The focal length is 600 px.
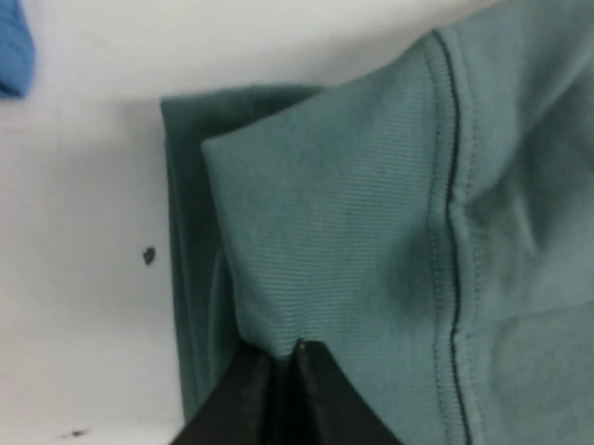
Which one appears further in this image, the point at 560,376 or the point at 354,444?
the point at 560,376

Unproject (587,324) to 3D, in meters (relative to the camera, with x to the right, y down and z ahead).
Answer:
(0.067, 0.024, 0.144)

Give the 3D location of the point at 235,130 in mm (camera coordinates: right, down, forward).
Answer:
(-13, -19, 128)

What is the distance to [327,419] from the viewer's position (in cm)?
8.5

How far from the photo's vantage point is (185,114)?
140 mm

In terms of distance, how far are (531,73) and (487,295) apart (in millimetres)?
51

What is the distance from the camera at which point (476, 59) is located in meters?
0.137

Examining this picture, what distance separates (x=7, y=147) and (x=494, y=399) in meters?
0.129

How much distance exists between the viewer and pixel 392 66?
13.7cm

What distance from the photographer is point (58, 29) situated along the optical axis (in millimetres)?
145

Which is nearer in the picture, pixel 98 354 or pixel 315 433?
pixel 315 433

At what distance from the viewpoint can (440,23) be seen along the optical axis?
0.146 m

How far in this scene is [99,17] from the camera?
14.5 centimetres

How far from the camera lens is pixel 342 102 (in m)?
0.132

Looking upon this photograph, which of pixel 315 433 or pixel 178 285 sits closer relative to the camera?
pixel 315 433

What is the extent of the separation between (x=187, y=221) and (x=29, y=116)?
0.047 metres

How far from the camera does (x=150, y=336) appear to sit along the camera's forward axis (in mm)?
144

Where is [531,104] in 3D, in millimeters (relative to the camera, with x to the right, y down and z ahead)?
(52, -27, 140)

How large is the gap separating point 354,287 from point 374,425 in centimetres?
5.0

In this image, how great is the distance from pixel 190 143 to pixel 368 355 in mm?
63

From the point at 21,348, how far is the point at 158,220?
0.150 ft
